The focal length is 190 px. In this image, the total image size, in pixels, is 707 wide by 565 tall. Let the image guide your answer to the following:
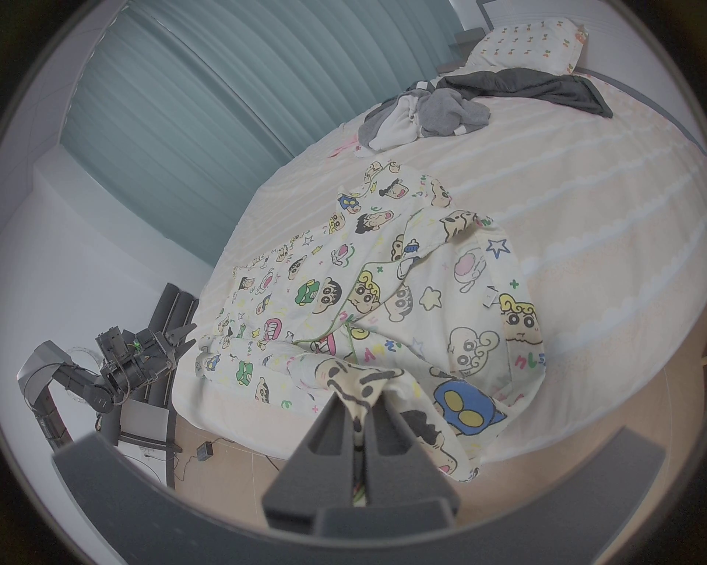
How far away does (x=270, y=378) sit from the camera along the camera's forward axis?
22.7 centimetres

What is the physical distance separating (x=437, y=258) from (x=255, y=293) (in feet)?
1.216

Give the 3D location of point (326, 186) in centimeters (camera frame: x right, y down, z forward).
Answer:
(-7.2, -26.3, 48.5)

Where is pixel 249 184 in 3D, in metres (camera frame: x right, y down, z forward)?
(-0.896, -0.855, 1.415)

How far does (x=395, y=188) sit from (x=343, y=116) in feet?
4.350

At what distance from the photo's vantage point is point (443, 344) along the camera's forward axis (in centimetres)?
14.1

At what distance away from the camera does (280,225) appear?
527 mm

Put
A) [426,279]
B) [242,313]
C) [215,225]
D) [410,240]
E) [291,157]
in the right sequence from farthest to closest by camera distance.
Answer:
[215,225] > [291,157] > [242,313] > [410,240] > [426,279]

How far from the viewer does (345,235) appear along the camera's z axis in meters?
0.309

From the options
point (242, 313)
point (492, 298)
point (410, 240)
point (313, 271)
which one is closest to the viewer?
point (492, 298)

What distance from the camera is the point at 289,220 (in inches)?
19.79

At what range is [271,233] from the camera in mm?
533

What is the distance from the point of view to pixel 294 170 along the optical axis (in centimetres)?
86.7

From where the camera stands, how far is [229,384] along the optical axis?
26.6 cm

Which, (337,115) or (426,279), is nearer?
(426,279)

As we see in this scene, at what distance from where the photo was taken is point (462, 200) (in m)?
0.220

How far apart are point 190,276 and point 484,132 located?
258.7 centimetres

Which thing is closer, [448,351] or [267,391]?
[448,351]

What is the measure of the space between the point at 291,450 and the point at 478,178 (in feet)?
1.432

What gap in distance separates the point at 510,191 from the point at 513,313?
0.168 metres

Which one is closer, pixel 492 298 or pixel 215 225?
pixel 492 298

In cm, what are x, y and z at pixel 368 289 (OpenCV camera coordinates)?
(1.8, 0.7, 21.6)

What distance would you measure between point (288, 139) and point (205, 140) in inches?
27.50
